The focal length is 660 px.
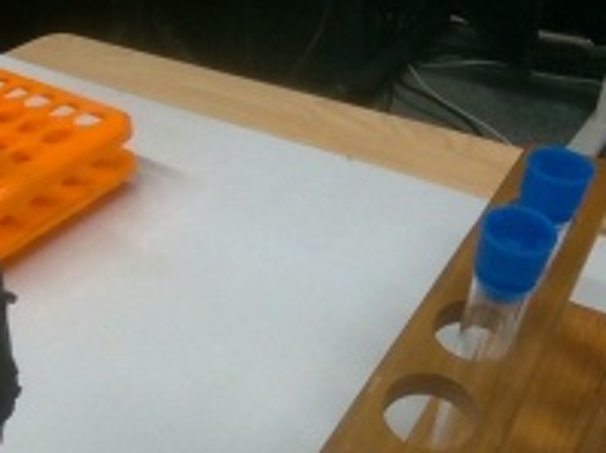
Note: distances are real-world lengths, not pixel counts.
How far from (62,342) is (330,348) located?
0.398 ft

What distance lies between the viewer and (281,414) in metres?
0.26

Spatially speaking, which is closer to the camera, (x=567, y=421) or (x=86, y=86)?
(x=567, y=421)

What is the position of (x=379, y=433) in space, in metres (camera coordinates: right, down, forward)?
(0.017, 0.048, 0.153)

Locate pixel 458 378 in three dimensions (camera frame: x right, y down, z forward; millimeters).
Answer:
(38, 38, 166)

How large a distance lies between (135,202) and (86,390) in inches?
5.46

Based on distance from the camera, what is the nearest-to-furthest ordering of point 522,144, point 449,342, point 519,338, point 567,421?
point 519,338
point 567,421
point 449,342
point 522,144

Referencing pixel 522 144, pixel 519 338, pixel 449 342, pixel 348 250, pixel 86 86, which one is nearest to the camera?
pixel 519 338

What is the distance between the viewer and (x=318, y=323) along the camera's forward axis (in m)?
0.30

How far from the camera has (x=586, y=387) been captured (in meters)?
0.25

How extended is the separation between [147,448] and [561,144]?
1.56 m

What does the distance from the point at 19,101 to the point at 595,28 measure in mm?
1944

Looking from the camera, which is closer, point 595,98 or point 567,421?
point 567,421

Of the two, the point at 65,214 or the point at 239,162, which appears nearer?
the point at 65,214

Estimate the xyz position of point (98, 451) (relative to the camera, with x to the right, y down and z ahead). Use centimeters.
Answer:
(-7.9, 8.7, 24.8)

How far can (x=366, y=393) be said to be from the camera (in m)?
0.16

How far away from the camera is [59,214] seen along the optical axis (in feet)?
1.14

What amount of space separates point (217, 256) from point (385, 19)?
1.55m

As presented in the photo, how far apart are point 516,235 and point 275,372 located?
5.90 inches

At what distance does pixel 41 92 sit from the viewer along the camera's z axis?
391 mm

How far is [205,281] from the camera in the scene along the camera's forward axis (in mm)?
325

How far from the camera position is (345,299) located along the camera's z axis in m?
0.31

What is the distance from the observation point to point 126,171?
0.38 meters
